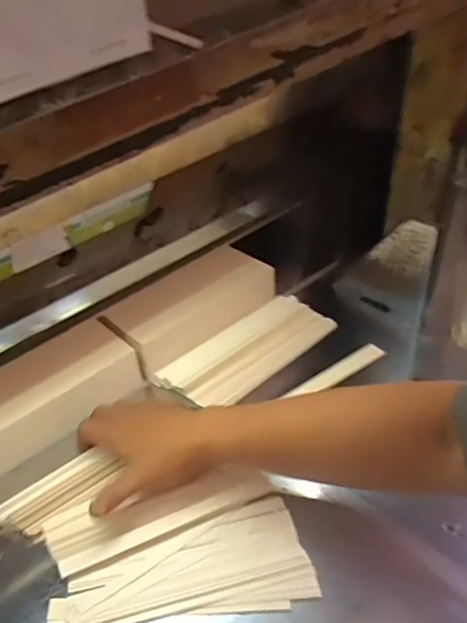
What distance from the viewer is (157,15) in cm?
31.3

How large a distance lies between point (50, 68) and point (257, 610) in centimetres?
41.7

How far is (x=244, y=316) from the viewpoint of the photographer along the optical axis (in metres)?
0.746

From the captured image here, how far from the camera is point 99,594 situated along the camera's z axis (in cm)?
45.2

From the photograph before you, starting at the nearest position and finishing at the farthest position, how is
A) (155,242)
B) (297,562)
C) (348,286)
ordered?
(297,562) → (155,242) → (348,286)

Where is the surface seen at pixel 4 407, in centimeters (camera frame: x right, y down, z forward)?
(-25.7, 10.8, 58.5)

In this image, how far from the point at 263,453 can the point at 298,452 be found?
0.030 m

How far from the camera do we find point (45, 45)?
0.271 metres

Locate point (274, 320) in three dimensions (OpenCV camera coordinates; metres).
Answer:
(0.049, 0.016, 0.709)

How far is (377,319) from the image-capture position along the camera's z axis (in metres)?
0.754

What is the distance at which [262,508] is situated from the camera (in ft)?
1.700

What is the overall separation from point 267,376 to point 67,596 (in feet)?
1.123

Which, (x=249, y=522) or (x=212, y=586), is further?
(x=249, y=522)

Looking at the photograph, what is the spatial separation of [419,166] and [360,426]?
366 millimetres

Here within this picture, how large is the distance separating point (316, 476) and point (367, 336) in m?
0.334

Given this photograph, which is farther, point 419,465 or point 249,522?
point 249,522

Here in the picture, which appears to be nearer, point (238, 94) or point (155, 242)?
point (238, 94)

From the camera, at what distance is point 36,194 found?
1.157ft

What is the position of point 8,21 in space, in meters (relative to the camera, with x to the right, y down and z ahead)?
(-0.100, -0.125, 0.256)

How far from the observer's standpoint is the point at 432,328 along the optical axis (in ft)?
2.290

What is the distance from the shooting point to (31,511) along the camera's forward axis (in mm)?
513

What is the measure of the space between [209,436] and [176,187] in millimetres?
233

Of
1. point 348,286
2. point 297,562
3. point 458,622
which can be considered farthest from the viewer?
point 348,286
